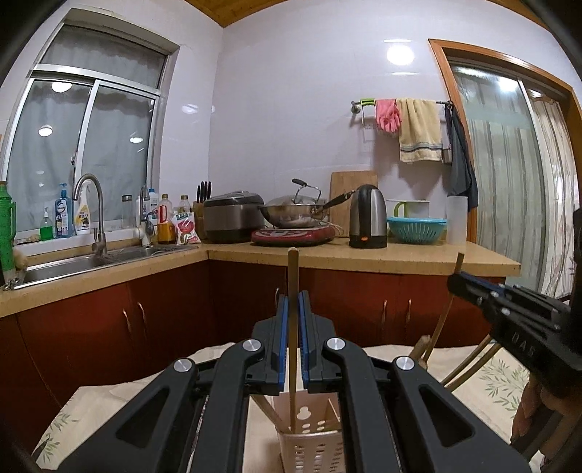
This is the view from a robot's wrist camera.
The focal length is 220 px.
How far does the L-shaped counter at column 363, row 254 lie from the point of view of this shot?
66.9 cm

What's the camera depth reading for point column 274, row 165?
131.9 cm

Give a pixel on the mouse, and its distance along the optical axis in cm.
I can't answer that: there isn't a mouse in the photo.

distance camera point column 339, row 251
74.4 cm

